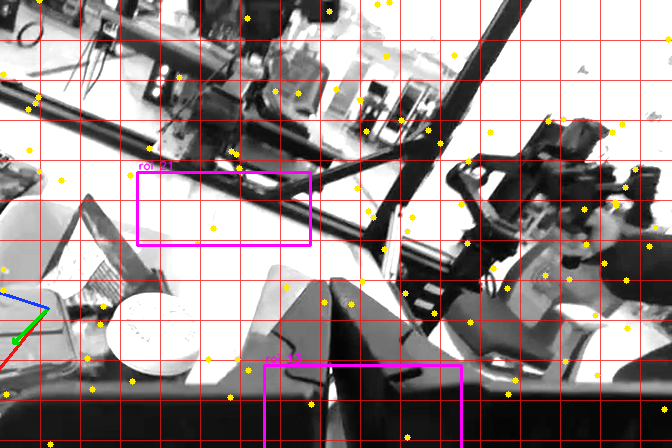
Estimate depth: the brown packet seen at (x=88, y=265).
Approx. 256 mm

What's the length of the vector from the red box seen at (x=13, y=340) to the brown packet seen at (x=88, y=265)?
Approx. 73 mm

